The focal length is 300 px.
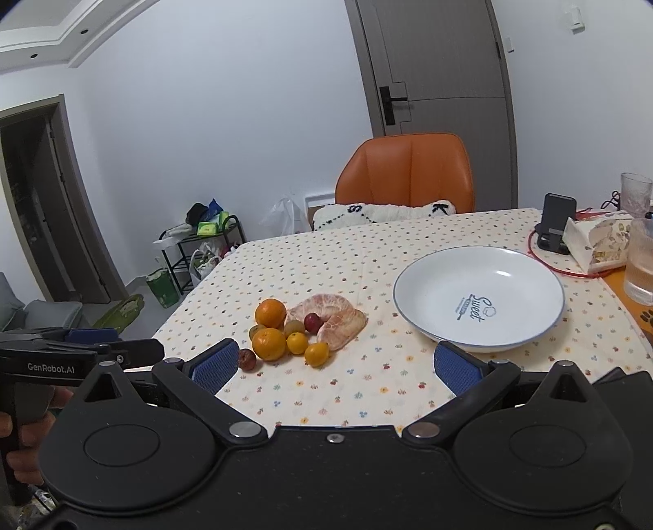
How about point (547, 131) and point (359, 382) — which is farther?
point (547, 131)

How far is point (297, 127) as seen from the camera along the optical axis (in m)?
1.736

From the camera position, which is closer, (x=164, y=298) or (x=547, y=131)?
(x=547, y=131)

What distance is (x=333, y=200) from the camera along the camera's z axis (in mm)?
1889

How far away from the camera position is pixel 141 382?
75mm

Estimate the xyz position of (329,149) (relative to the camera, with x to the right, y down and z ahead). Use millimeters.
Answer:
(-34, -743, 1784)

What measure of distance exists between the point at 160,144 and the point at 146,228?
2.512 feet

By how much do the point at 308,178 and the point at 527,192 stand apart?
1.378 meters

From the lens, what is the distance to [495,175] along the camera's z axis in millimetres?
1676

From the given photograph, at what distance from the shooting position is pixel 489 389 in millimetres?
70

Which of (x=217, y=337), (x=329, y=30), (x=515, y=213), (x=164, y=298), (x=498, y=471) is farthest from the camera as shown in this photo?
(x=164, y=298)

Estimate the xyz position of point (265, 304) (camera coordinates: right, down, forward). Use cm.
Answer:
(-9.2, 4.7, 39.5)

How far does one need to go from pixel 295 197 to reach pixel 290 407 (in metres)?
1.807

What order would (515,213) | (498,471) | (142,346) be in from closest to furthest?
(498,471) < (142,346) < (515,213)

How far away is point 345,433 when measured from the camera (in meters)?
0.057

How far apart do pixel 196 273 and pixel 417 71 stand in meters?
1.864

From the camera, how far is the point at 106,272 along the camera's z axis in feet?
7.486

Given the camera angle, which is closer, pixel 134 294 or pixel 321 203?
pixel 321 203

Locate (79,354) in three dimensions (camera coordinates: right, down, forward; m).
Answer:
(-0.153, 0.051, 0.129)

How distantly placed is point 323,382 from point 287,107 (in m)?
1.798

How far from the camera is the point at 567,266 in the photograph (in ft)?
1.225

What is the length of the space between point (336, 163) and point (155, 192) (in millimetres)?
1465

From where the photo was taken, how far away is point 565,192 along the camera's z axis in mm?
1078
